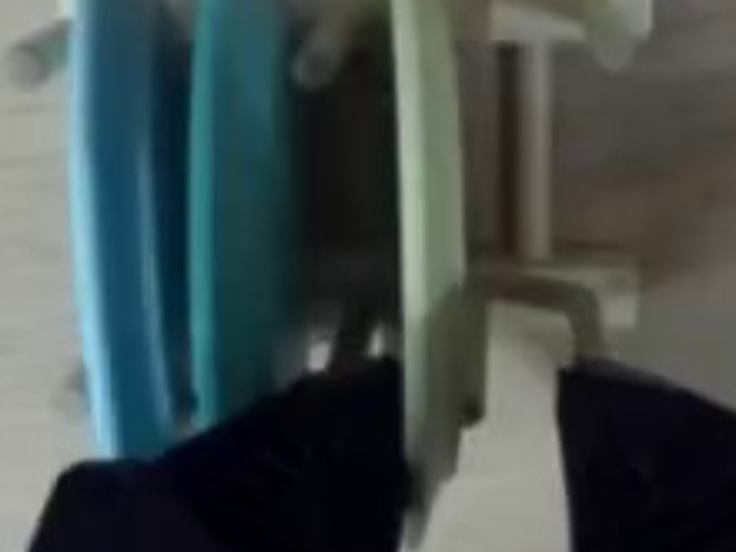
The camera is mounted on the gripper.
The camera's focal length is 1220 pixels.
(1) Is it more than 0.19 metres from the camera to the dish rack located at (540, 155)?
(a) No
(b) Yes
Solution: (b) Yes
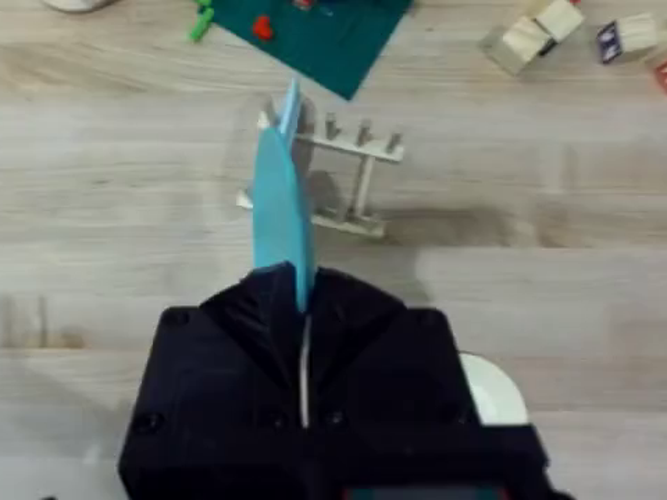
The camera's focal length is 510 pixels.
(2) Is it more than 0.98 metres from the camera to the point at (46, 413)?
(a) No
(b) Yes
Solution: (a) No
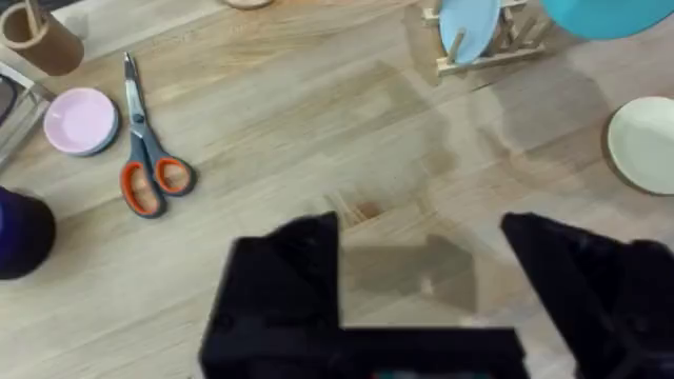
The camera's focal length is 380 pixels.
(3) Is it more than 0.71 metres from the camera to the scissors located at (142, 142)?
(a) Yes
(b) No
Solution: (b) No
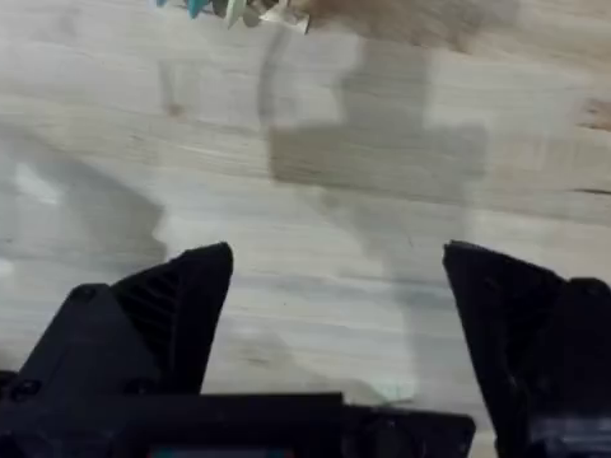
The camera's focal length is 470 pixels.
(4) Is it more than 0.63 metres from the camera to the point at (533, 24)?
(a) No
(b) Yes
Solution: (a) No
